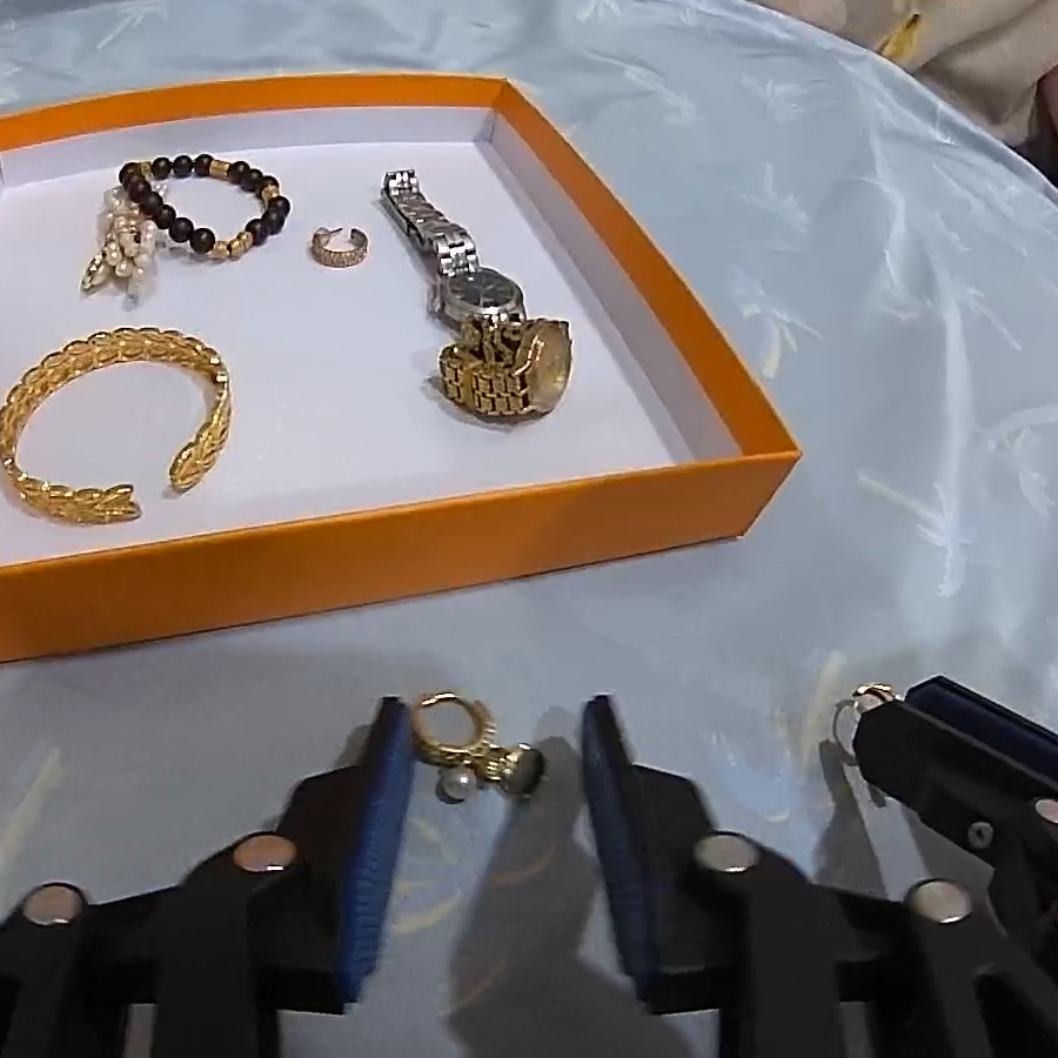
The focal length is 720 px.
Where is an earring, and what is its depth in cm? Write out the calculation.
Pixel: (476, 748)
Opposite edges: (475, 699), (482, 789)
Apparent size = √((482 − 475)² + (789 − 699)²) = 90 px
True size ≈ 1.7 cm
Depth = focal length × true size / apparent size = 720 × 1.7 / 90 = 13.6 cm
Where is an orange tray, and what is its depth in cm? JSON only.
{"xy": [306, 577], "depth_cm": 12.6}
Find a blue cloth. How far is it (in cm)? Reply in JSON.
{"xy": [964, 424], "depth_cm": 22.5}
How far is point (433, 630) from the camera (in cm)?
14.2
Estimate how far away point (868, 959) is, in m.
0.062
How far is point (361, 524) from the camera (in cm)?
11.8
